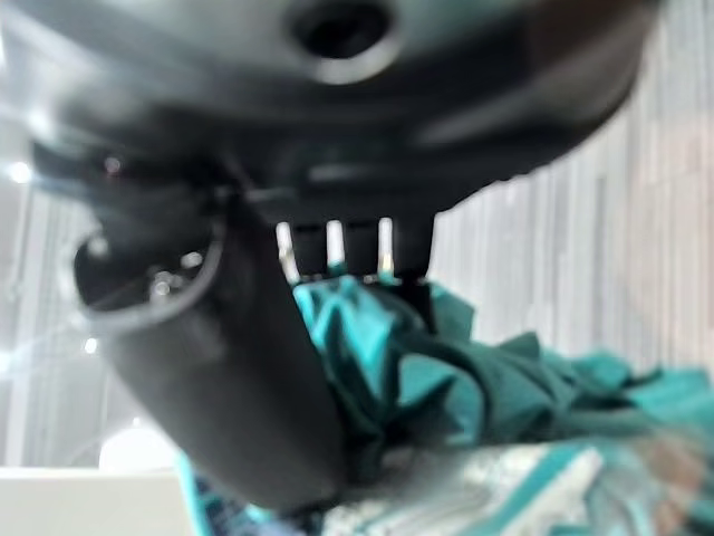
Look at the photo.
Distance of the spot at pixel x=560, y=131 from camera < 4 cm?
No
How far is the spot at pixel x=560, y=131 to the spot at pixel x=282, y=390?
About 7 cm
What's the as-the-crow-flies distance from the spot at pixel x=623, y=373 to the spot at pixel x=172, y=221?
About 17 cm
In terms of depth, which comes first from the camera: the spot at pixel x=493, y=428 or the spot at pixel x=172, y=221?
The spot at pixel x=172, y=221
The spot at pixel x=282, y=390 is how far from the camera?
About 7 cm
